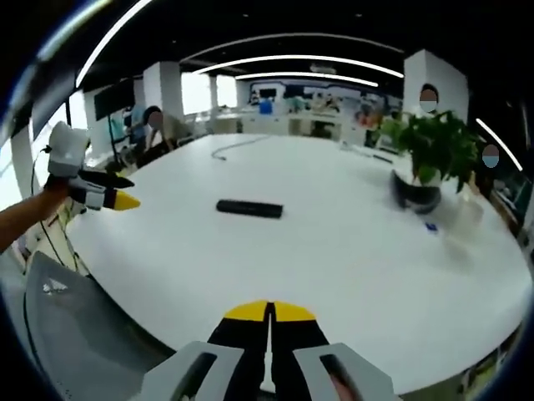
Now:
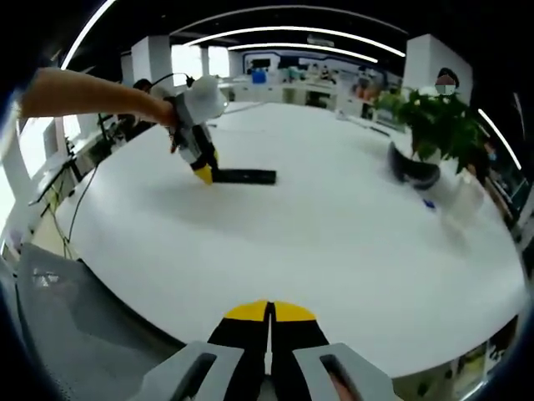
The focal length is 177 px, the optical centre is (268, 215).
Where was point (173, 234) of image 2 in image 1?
[183, 260]
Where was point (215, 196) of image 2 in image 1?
[224, 227]
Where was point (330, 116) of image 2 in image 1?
[334, 147]
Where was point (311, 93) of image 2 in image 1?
[316, 123]
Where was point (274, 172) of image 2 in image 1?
[280, 207]
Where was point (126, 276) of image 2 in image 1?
[135, 295]
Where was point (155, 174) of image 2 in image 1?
[166, 201]
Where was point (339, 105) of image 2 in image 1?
[343, 134]
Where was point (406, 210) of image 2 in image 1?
[408, 235]
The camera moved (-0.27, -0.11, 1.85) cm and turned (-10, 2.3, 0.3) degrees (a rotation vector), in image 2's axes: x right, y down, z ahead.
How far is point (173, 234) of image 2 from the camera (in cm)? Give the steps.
Match in image 1: (183, 260)
Lens distortion: too large to triangulate
Depth by eye ≈ 25.5 cm
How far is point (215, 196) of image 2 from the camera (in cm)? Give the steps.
Match in image 1: (224, 227)
Lens distortion: small
With the camera's turn undone = (224, 227) rotated by (10, -2.3, -0.3) degrees = (216, 196)
Shift in x = 216 - 215 = 1 px, too small to triangulate
Depth by eye ≈ 31.6 cm
